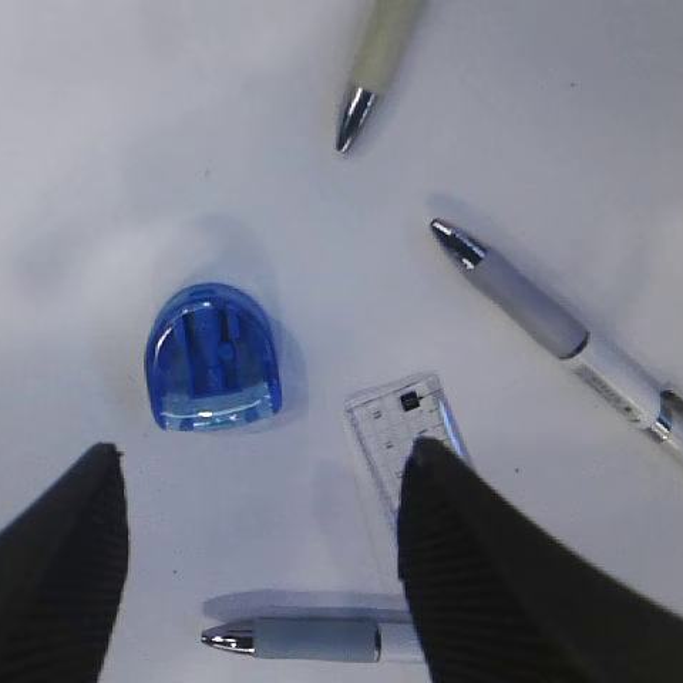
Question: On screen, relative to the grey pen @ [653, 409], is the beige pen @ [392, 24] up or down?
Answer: Up.

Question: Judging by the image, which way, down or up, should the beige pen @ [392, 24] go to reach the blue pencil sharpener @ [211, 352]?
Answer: Down.

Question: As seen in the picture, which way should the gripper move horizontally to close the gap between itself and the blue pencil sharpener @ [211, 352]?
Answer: Left.

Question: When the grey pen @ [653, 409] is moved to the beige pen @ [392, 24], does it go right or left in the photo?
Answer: Left.

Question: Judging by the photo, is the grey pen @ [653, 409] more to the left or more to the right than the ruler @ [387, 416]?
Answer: Right.

